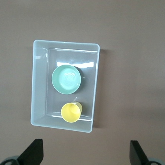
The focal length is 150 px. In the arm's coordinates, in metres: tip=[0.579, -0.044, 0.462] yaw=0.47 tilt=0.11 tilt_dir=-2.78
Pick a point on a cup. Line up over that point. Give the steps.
Cup: pixel (71, 112)
Going straight down, the gripper lands at: (106, 99)
Error right in the picture ~ -0.133 m
Error up in the picture ~ -0.046 m
Picture right, in the arm's axes = (cos(yaw), sin(yaw)) = (cos(0.47), sin(0.47)) = (0.892, 0.453)
Picture up, in the arm's axes = (-sin(yaw), cos(yaw)) = (-0.453, 0.892)
Move = error right * picture right + error up * picture up = -0.133 * (0.892, 0.453) + (-0.046) * (-0.453, 0.892) = (-0.098, -0.101) m
New position = tip + move = (0.579, -0.044) + (-0.098, -0.101) = (0.481, -0.145) m
Distance to move = sqrt((-0.098)**2 + (-0.101)**2) = 0.141 m
Lined up already (within 0.02 m)? 0.141 >= 0.02, so no
